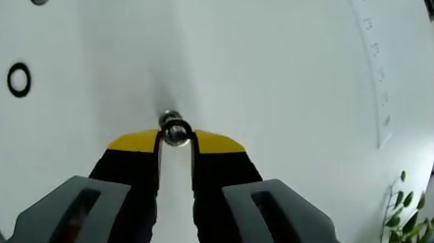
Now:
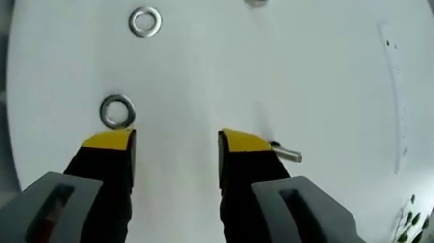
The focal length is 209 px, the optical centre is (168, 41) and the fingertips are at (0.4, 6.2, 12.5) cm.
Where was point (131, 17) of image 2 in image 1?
out of view
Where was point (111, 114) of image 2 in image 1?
[17, 83]
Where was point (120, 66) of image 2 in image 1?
[24, 35]
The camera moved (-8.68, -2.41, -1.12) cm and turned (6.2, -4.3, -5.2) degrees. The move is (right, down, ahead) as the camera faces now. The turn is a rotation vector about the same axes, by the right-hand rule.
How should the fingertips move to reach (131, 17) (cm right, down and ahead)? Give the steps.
In image 1: out of view, so can't triangulate
Depth ≈ 21.6 cm
Right of the camera ≈ -4.0 cm
Down from the camera ≈ -2.6 cm
Offset = (right, down, depth) - fingertips = (-4.0, -2.6, 21.6) - (0.4, 6.2, 12.5) = (-4.4, -8.8, 9.1) cm
Between the fingers? no
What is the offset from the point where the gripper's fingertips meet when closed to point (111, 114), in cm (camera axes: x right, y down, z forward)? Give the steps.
In image 1: (17, 83)
Lens distortion: too large to triangulate
Depth ≈ 18.3 cm
Right of the camera ≈ -5.4 cm
Down from the camera ≈ 6.8 cm
Offset = (right, down, depth) - fingertips = (-5.4, 6.8, 18.3) - (0.4, 6.2, 12.5) = (-5.8, 0.6, 5.8) cm
Between the fingers? no
